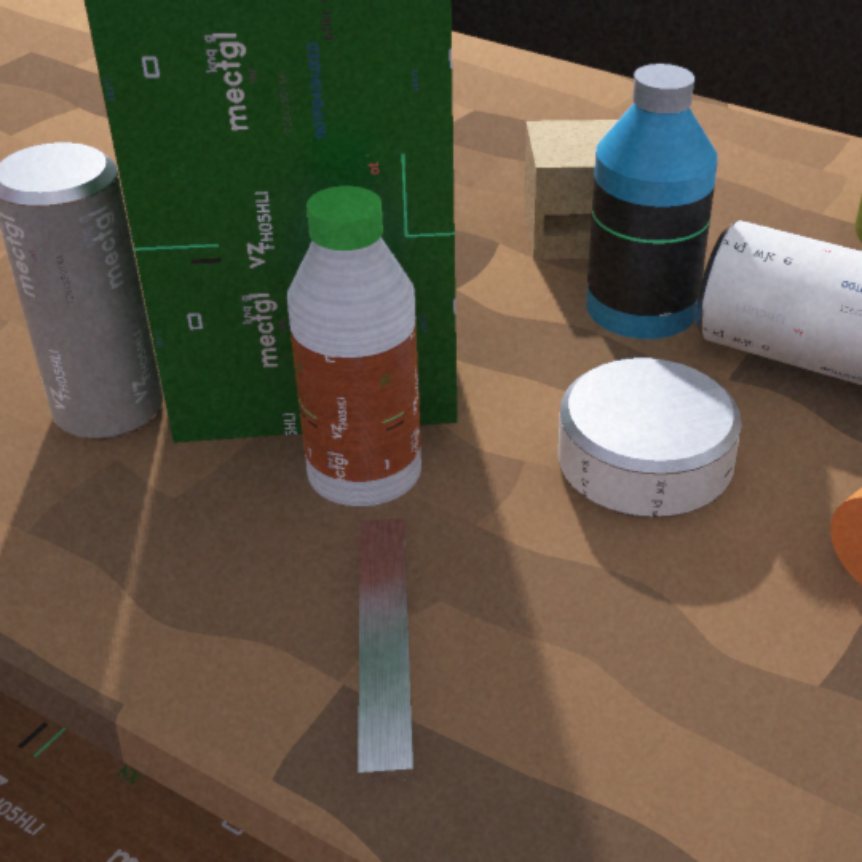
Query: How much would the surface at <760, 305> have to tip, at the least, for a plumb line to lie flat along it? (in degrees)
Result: 20
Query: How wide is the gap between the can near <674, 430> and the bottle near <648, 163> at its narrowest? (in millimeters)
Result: 63
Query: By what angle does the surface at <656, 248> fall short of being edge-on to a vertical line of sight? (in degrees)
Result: 0
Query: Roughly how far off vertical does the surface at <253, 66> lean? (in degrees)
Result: 0
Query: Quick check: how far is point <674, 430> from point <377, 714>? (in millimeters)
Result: 189
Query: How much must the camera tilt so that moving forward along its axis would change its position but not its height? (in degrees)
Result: 39
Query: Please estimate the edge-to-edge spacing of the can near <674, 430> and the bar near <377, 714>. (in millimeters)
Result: 80
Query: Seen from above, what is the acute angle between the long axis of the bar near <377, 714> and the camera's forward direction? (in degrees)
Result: 1
